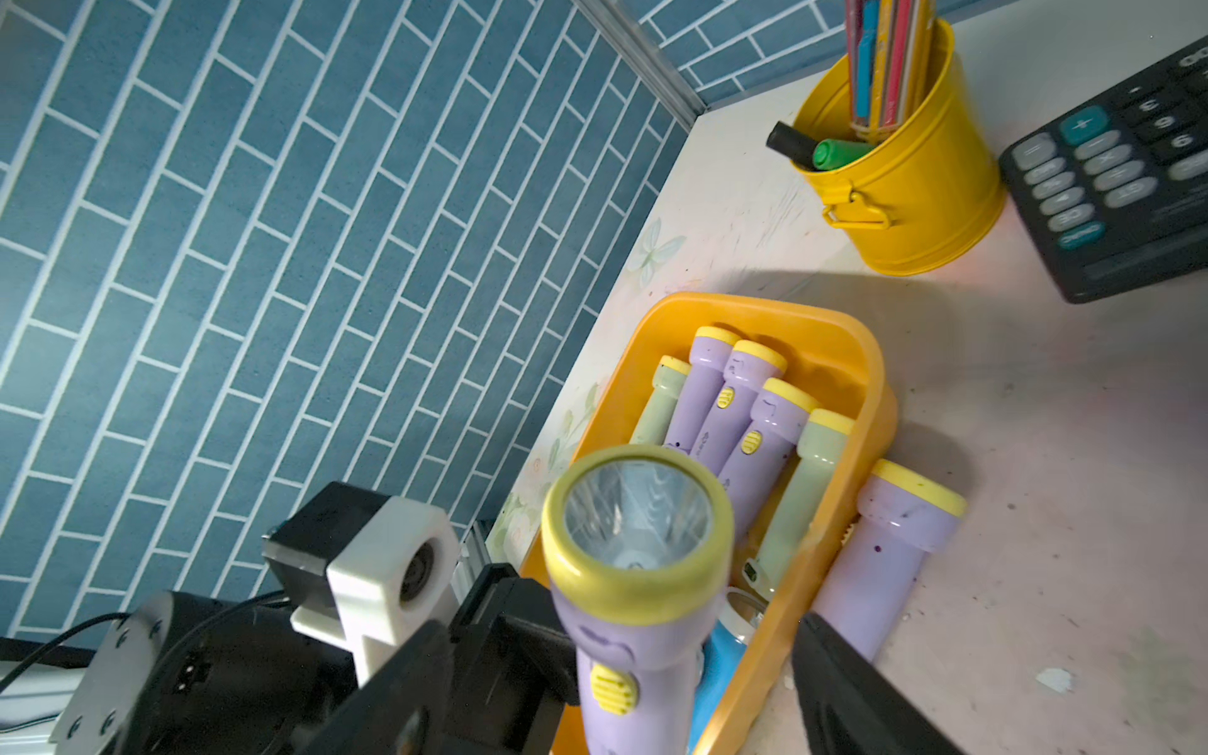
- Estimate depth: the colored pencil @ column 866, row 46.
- 23.7 centimetres
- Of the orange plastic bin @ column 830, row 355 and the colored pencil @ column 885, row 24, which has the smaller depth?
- the colored pencil
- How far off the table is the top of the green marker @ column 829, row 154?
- 13.1 centimetres
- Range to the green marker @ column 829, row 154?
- 24.5 centimetres
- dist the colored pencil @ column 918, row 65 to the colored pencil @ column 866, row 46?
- 3.1 centimetres
